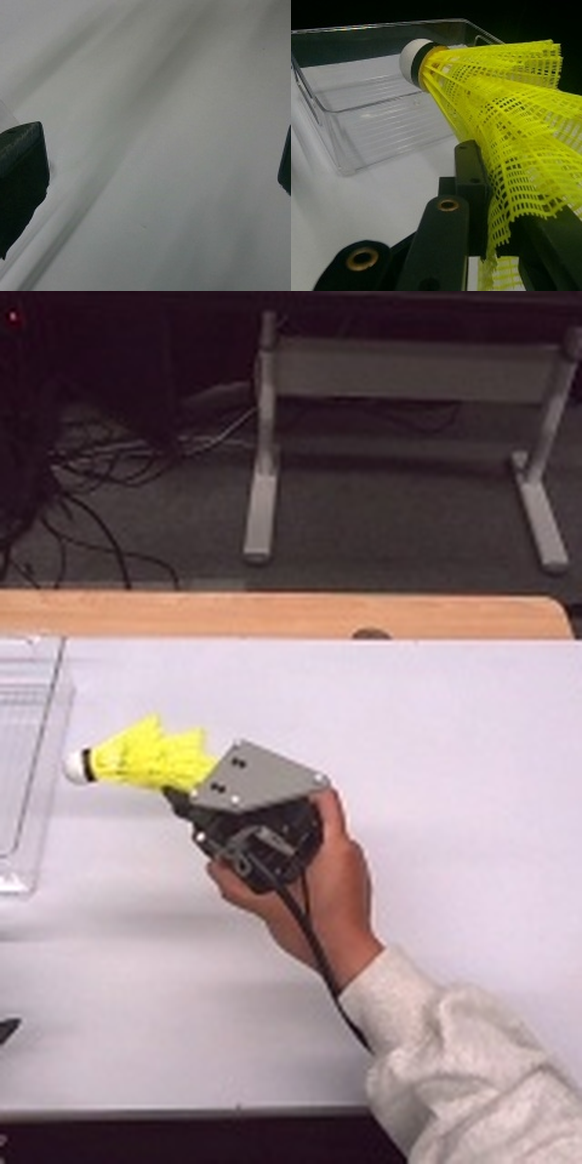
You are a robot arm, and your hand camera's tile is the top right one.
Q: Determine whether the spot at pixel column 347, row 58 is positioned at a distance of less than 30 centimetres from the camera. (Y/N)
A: N
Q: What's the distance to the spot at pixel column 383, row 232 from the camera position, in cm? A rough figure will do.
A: 23 centimetres.
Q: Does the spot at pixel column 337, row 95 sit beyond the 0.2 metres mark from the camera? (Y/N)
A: Y
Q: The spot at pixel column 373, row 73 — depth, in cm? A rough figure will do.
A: That's 40 centimetres.
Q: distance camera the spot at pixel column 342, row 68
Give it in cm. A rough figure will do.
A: That's 39 centimetres.
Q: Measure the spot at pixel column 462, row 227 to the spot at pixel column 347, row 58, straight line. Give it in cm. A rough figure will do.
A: roughly 36 centimetres
